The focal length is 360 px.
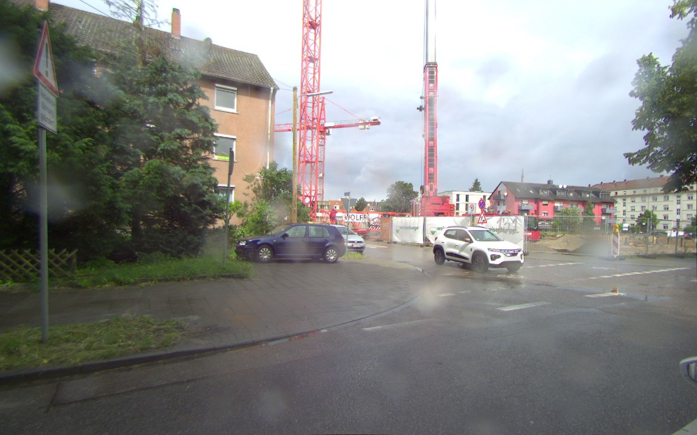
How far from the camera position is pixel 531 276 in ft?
34.6

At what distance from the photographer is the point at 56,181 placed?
7.25 meters

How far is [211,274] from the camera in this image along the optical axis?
27.2 ft

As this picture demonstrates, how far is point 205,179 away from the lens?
11104mm

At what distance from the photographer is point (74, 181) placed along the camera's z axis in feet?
24.4

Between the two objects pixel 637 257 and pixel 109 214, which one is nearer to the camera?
pixel 109 214

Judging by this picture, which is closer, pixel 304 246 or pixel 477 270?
pixel 477 270

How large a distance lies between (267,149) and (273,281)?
15056 millimetres

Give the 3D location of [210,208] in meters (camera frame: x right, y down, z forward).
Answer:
(-4.78, -0.39, 12.16)

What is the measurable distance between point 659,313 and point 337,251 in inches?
372

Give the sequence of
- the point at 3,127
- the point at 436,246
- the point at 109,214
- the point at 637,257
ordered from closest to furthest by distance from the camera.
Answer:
1. the point at 3,127
2. the point at 109,214
3. the point at 436,246
4. the point at 637,257

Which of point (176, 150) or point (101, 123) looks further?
point (176, 150)

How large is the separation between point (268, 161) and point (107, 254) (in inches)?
421

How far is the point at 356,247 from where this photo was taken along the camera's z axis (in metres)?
18.6

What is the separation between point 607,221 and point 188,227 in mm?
18464

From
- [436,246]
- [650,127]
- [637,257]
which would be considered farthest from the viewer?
[650,127]

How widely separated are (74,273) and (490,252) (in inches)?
445

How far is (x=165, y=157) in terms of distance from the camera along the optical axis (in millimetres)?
10998

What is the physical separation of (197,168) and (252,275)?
433cm

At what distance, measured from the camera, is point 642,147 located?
23573mm

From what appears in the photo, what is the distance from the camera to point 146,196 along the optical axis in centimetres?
910

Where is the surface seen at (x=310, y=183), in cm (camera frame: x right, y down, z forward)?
(-570, -487, 5007)

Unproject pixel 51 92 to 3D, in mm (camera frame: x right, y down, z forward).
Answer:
(-3581, -1471, 4274)
